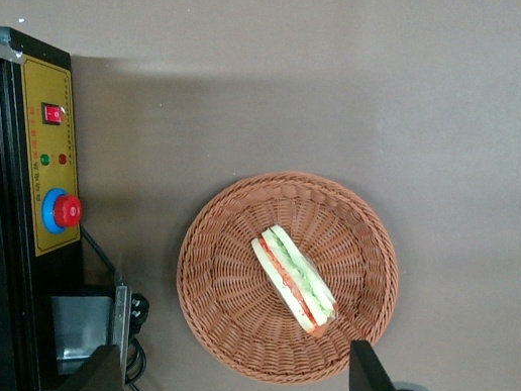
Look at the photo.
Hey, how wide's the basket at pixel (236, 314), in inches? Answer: Probably around 11.4 inches.
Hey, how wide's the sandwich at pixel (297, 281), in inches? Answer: Probably around 2.1 inches.
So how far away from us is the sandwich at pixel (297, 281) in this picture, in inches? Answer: Around 18.7 inches.
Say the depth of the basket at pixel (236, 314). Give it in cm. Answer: Its depth is about 56.7 centimetres.
